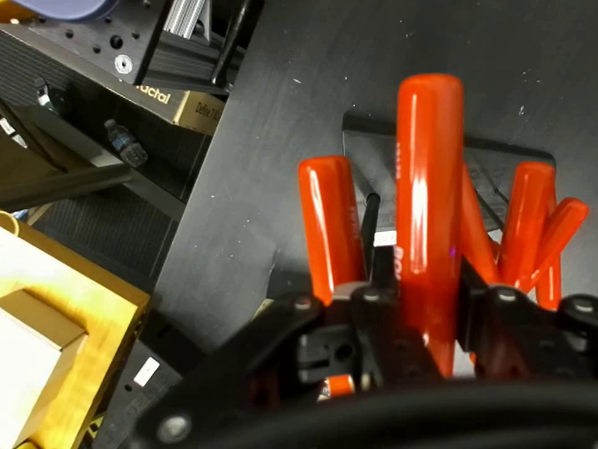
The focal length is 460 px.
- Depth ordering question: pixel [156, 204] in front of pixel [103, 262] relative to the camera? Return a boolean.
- True
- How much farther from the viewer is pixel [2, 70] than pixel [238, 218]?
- 89 centimeters
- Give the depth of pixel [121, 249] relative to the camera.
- 140 centimeters
